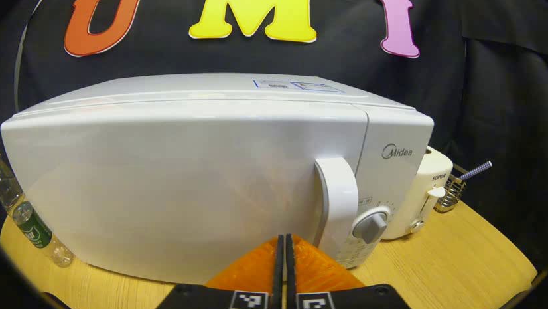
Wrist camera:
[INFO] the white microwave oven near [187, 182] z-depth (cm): 11.6
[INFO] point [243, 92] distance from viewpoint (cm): 13.3
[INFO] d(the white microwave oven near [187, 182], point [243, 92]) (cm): 7.3
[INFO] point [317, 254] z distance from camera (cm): 10.8
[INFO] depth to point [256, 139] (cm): 11.2
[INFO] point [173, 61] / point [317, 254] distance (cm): 54.0
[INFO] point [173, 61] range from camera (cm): 43.8
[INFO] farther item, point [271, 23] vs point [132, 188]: point [271, 23]
